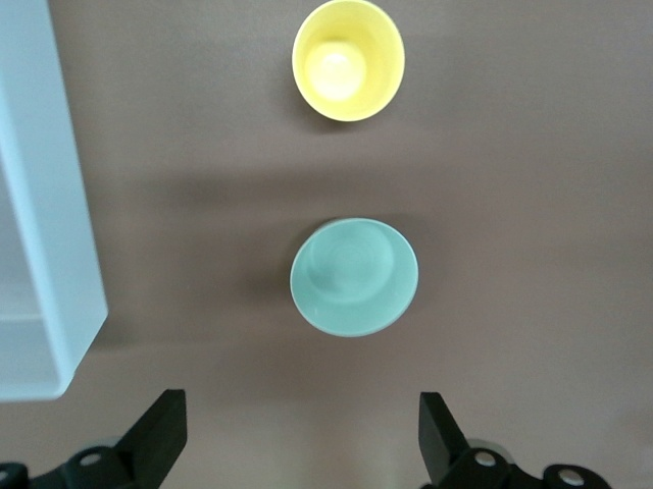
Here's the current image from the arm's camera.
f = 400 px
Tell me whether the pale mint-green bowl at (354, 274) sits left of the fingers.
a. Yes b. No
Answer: b
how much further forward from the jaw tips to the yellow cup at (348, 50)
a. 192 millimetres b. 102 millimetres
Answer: a
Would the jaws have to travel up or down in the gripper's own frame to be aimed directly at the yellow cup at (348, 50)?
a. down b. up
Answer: b
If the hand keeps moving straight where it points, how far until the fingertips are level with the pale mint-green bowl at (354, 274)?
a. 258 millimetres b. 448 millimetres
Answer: a
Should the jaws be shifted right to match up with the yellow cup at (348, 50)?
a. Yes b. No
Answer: a
